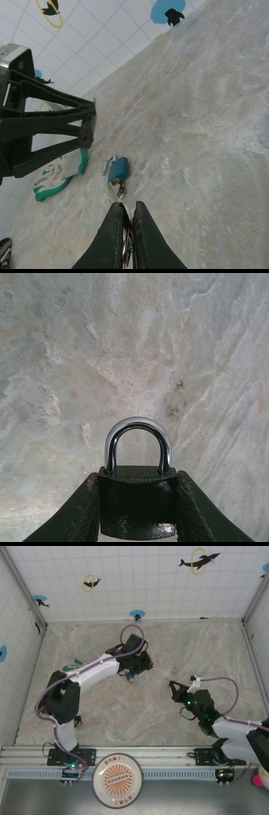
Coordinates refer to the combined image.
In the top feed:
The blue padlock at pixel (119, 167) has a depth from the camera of 33cm.
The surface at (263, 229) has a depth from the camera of 17cm.
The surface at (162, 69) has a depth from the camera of 43cm.
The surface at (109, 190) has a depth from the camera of 34cm.
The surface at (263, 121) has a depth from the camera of 21cm.
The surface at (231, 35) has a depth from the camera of 32cm.
